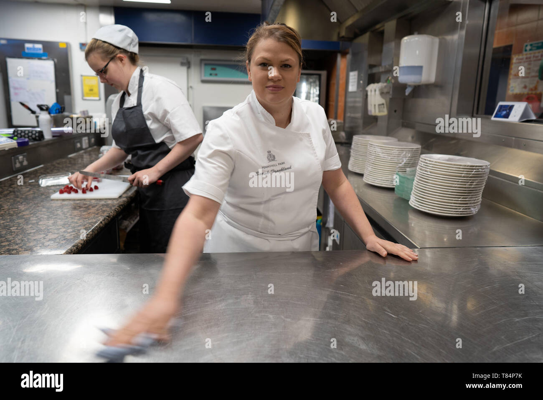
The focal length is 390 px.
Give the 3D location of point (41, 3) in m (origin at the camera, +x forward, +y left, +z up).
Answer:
(4.55, 2.69, 2.29)

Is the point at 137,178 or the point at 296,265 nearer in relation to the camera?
the point at 296,265

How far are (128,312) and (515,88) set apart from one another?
2419mm

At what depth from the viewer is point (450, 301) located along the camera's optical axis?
2.90 ft

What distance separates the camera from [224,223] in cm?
145

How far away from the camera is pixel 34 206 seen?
6.06ft

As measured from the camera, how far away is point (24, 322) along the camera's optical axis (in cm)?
76

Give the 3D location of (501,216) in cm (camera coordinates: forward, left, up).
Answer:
(178, -105, -8)

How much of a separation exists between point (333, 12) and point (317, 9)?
216 mm

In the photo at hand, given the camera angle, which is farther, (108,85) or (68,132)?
(108,85)

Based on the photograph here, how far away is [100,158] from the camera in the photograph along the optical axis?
7.61 ft

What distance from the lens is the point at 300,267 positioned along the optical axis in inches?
41.5

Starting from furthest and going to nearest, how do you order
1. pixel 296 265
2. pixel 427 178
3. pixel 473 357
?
pixel 427 178
pixel 296 265
pixel 473 357

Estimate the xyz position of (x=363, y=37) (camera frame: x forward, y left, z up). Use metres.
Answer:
(3.59, -0.85, 1.50)

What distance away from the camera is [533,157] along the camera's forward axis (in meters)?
1.78

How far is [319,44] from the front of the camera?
3795mm

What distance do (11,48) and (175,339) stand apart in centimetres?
517

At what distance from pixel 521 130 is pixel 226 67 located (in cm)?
392

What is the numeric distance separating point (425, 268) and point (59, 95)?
493 cm

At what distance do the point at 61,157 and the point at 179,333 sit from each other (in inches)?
116

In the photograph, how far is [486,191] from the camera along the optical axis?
2.07m

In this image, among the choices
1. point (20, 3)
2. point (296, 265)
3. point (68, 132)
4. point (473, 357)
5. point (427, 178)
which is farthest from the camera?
point (20, 3)

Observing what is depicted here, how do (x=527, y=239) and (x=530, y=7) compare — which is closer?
(x=527, y=239)
